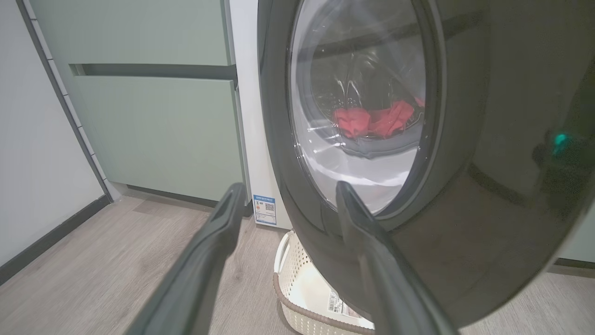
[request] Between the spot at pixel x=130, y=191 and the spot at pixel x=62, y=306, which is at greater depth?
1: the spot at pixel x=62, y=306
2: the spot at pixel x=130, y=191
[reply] 2: the spot at pixel x=130, y=191
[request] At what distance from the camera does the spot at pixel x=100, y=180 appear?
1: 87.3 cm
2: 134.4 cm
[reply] 1: 87.3 cm
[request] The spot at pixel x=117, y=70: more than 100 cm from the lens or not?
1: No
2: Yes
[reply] 1: No
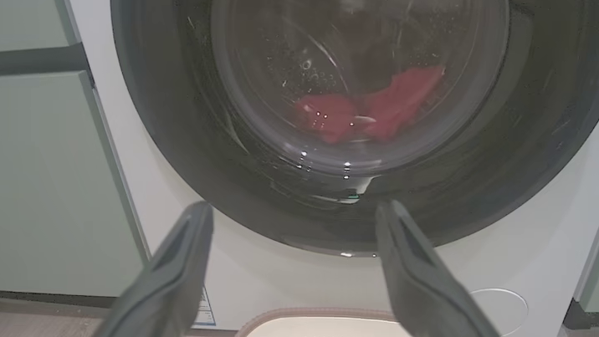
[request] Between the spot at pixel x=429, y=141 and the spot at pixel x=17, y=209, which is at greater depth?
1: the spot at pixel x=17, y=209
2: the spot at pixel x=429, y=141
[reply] 1: the spot at pixel x=17, y=209
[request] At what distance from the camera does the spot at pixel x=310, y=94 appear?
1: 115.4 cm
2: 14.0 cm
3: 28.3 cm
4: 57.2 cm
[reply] 4: 57.2 cm
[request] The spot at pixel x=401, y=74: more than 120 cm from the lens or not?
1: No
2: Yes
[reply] 1: No
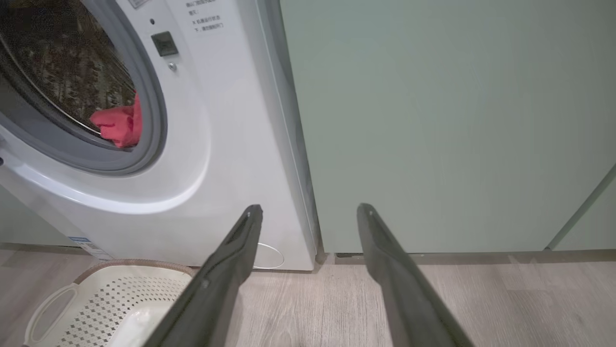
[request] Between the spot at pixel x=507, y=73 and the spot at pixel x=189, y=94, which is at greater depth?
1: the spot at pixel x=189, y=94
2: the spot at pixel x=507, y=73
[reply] 1: the spot at pixel x=189, y=94
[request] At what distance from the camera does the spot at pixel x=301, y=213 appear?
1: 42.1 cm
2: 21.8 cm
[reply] 1: 42.1 cm
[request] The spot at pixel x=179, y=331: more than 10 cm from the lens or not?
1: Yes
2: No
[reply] 2: No
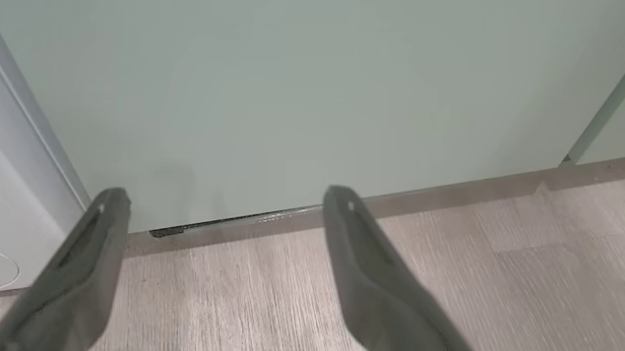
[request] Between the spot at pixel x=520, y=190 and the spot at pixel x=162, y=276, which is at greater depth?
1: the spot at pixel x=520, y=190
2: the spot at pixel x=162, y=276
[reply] 1: the spot at pixel x=520, y=190
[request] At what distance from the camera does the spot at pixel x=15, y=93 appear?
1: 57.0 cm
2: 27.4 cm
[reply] 2: 27.4 cm
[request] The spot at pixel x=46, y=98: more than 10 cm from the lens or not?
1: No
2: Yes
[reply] 2: Yes
